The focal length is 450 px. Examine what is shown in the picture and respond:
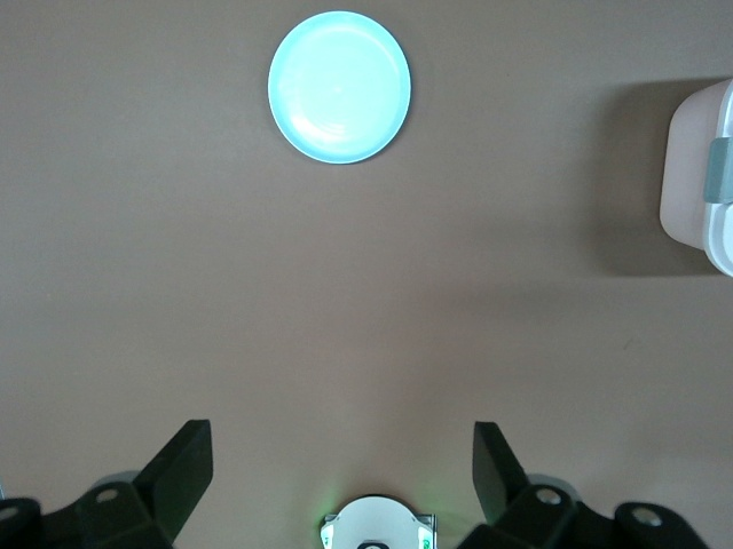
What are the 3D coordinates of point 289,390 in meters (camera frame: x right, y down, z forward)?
(-0.127, 0.175, 0.697)

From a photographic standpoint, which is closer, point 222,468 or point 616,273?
point 616,273

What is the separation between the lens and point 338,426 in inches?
27.90

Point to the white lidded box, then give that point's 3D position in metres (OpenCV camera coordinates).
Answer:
[701,172], at (0.368, -0.119, 0.488)

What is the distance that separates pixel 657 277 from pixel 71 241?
33.71 inches

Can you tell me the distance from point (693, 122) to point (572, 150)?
132 millimetres

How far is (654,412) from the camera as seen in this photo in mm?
676

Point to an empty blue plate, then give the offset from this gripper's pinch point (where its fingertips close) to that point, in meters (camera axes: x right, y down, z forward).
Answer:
(339,88), offset (-0.030, -0.313, 0.416)

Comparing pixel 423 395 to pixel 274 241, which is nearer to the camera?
pixel 274 241

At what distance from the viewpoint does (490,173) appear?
603mm

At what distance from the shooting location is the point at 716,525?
71.9cm

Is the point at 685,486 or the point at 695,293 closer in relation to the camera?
the point at 695,293

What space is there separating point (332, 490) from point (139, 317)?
42.0 cm

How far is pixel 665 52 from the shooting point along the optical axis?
1.824 ft

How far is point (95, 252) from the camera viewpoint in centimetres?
65.8

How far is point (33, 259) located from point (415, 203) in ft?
1.898

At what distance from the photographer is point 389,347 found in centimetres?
67.1

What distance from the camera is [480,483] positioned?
138mm

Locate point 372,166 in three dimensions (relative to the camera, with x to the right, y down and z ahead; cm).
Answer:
(0.4, -15.5, 60.8)
